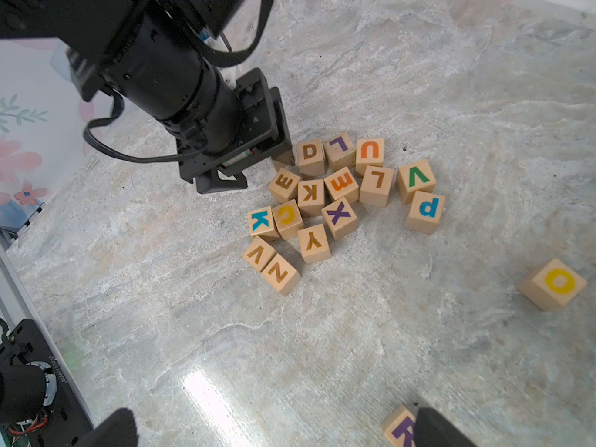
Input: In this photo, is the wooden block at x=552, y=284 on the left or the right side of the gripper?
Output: right
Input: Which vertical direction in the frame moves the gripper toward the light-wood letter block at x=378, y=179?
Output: up
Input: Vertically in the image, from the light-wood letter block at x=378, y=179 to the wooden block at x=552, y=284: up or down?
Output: down
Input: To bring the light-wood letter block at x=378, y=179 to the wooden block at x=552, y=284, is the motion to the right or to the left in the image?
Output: right
